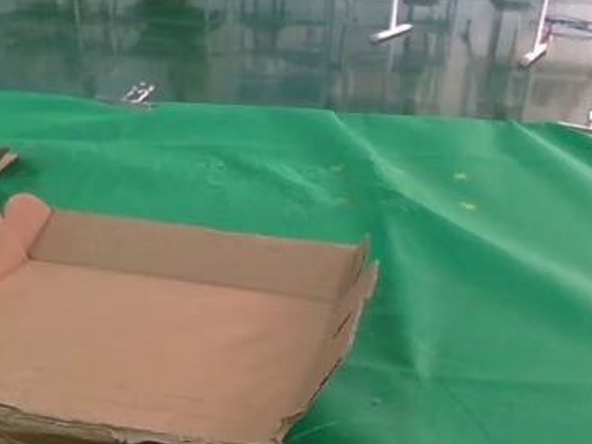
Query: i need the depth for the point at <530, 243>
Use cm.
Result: 49 centimeters
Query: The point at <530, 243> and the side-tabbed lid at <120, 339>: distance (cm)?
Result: 31 centimeters
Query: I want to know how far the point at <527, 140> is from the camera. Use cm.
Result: 66 centimeters
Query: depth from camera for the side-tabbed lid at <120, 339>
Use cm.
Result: 35 centimeters
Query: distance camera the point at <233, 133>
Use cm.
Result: 66 centimeters
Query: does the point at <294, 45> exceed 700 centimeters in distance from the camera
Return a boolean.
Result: False
